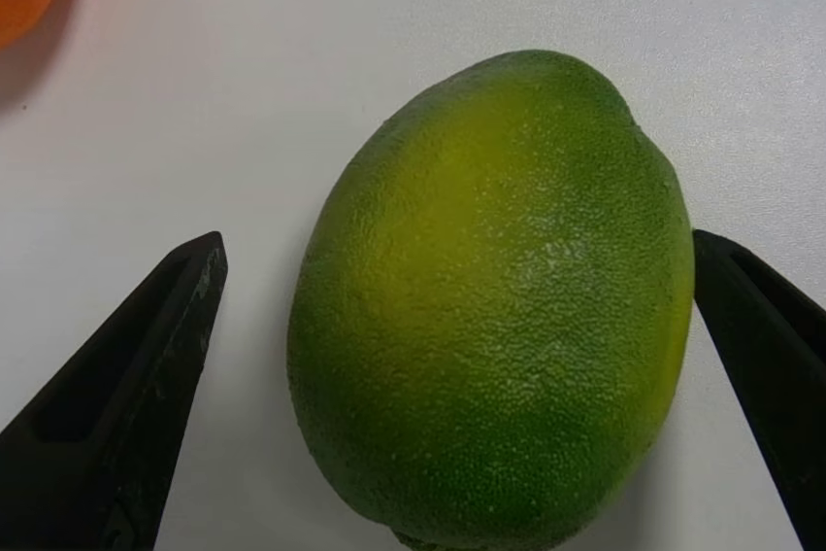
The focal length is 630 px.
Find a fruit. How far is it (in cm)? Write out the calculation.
Pixel: (492, 301)
Endpoints: (303, 259), (683, 348)
Apparent span = √((683 − 303)² + (348 − 259)²) = 390 px
Real span ≈ 5.5 cm
Depth = focal length × real span / apparent span = 630 × 5.5 / 390 = 8.9 cm
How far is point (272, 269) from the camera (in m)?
0.15
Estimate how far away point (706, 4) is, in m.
0.14
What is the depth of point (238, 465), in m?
0.15
